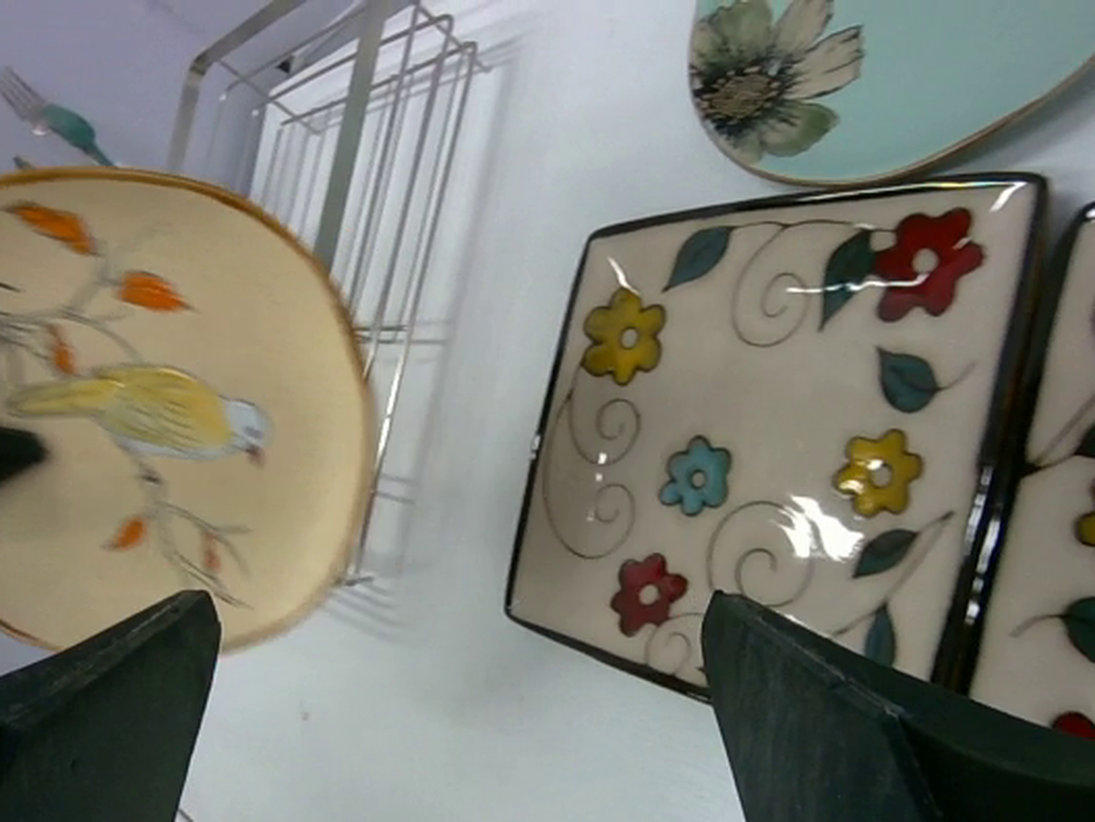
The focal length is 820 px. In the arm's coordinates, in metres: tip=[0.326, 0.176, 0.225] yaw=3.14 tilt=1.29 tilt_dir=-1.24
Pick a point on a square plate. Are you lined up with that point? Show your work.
Square plate: at (773, 415)
Where the gripper would land if lowered straight down: (915, 663)
Error right in the picture ≈ -0.037 m
Error up in the picture ≈ 0.102 m
Picture right, in the arm's axes = (cos(yaw), sin(yaw)) = (cos(3.14), sin(3.14)) = (-1.000, 0.002)
Picture up, in the arm's axes = (-sin(yaw), cos(yaw)) = (-0.002, -1.000)
Move = error right * picture right + error up * picture up = -0.037 * (-1.000, 0.002) + 0.102 * (-0.002, -1.000) = (0.037, -0.102) m
Target = tip + move = (0.326, 0.176) + (0.037, -0.102) = (0.363, 0.074) m
Distance to move = sqrt(0.037^2 + (-0.102)^2) = 0.109 m
Lined up (within 0.02 m)? 0.109 >= 0.02, so no
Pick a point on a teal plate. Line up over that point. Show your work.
Teal plate: at (876, 73)
Where the gripper would land if lowered straight down: (915, 663)
Error right in the picture ≈ 0.022 m (measured in the arm's xy plane; from this camera angle, the point appears left of the landing spot)
Error up in the picture ≈ 0.237 m
Picture right, in the arm's axes = (cos(yaw), sin(yaw)) = (cos(3.14), sin(3.14)) = (-1.000, 0.002)
Picture up, in the arm's axes = (-sin(yaw), cos(yaw)) = (-0.002, -1.000)
Move = error right * picture right + error up * picture up = 0.022 * (-1.000, 0.002) + 0.237 * (-0.002, -1.000) = (-0.022, -0.237) m
Target = tip + move = (0.326, 0.176) + (-0.022, -0.237) = (0.304, -0.061) m
Distance to move = sqrt((-0.022)^2 + (-0.237)^2) = 0.238 m
Lined up before moving (within 0.02 m)? 0.238 >= 0.02, so no
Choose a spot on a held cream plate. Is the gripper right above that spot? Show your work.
Held cream plate: at (110, 394)
Where the gripper would land if lowered straight down: (915, 663)
Error right in the picture ≈ -0.193 m
Error up in the picture ≈ 0.104 m
Picture right, in the arm's axes = (cos(yaw), sin(yaw)) = (cos(3.14), sin(3.14)) = (-1.000, 0.002)
Picture up, in the arm's axes = (-sin(yaw), cos(yaw)) = (-0.002, -1.000)
Move = error right * picture right + error up * picture up = -0.193 * (-1.000, 0.002) + 0.104 * (-0.002, -1.000) = (0.193, -0.104) m
Target = tip + move = (0.326, 0.176) + (0.193, -0.104) = (0.519, 0.072) m
Distance to move = sqrt(0.193^2 + (-0.104)^2) = 0.219 m
Lined up (within 0.02 m)? 0.219 >= 0.02, so no
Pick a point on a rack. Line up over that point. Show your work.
Rack: at (338, 166)
Where the gripper would land if lowered straight down: (915, 663)
Error right in the picture ≈ -0.224 m
Error up in the picture ≈ 0.286 m
Picture right, in the arm's axes = (cos(yaw), sin(yaw)) = (cos(3.14), sin(3.14)) = (-1.000, 0.002)
Picture up, in the arm's axes = (-sin(yaw), cos(yaw)) = (-0.002, -1.000)
Move = error right * picture right + error up * picture up = -0.224 * (-1.000, 0.002) + 0.286 * (-0.002, -1.000) = (0.223, -0.286) m
Target = tip + move = (0.326, 0.176) + (0.223, -0.286) = (0.549, -0.110) m
Distance to move = sqrt(0.223^2 + (-0.286)^2) = 0.363 m
Lined up before moving (within 0.02 m)? 0.363 >= 0.02, so no
